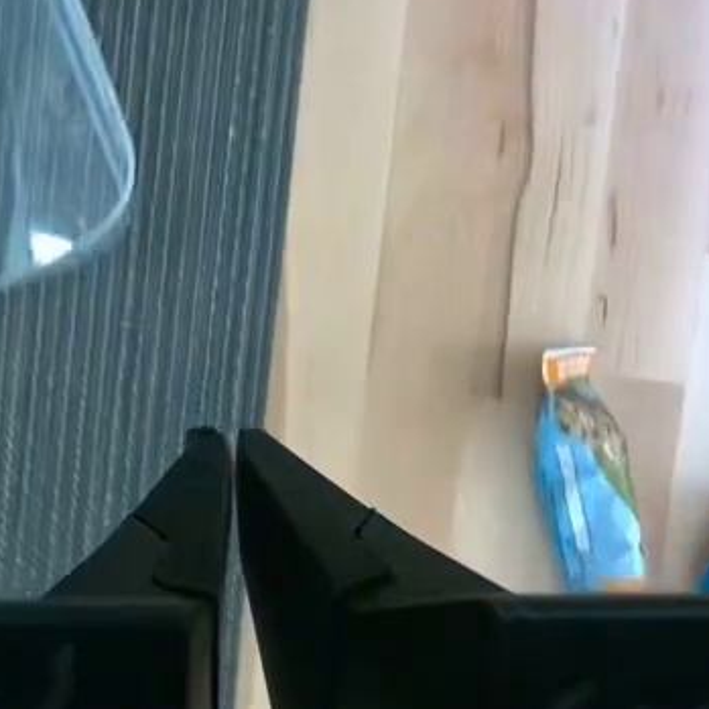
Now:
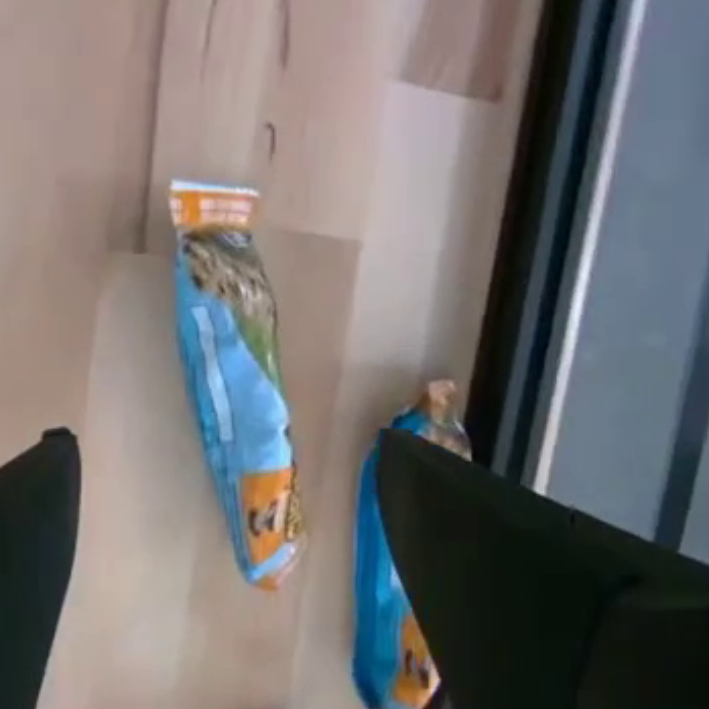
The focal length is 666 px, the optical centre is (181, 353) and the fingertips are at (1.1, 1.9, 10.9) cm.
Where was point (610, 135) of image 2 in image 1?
out of view
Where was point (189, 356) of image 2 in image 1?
[547, 481]
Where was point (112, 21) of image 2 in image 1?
[476, 228]
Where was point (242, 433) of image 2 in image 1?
[599, 546]
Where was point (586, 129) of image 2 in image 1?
out of view
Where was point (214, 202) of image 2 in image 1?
[566, 361]
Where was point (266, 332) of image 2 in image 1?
[622, 467]
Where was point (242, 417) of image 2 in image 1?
[599, 532]
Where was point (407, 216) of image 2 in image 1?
out of view
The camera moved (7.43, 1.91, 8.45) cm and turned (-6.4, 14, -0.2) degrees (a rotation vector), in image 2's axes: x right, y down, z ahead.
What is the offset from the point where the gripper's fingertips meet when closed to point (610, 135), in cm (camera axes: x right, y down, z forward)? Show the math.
Same point in image 1: out of view, so can't triangulate
Depth ≈ 22.5 cm
Right of the camera ≈ 14.7 cm
Down from the camera ≈ -7.5 cm
From the fingertips = (right, down, depth) - fingertips = (14.7, -7.5, 22.5) - (1.1, 1.9, 10.9) = (13.6, -9.4, 11.6) cm
Would closing now pinch that exact spot? no
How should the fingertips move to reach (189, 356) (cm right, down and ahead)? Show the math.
Same point in image 1: (547, 481)
Lens distortion: small
Without the rotation = (547, 481) rotated by (6.4, -14, 0.2) degrees = (353, 397)
Disparity in x = 353 - 189 = 164 px
Pixels from centre = 353 - 181 = 172 px
Depth = (focal length · move right - pixels from centre · move ahead) / disparity = (666 · 7.43 - 172 · 8.45) / 164 = (4948.38 - 1453.4) / 164 = 3494.98 / 164 = 21.3 cm
Right of the camera = (x - centre x) · depth / focal length = (189 - 181) · 21.3 / 666 = 0.3 cm
Down from the camera = (y - centre y) · depth / focal length = (356 - 353) · 21.3 / 666 = 0.1 cm
From the fingertips = (right, down, depth) - fingertips = (0.3, 0.1, 21.3) - (1.1, 1.9, 10.9) = (-0.8, -1.8, 10.4) cm
Would closing now pinch that exact spot? no
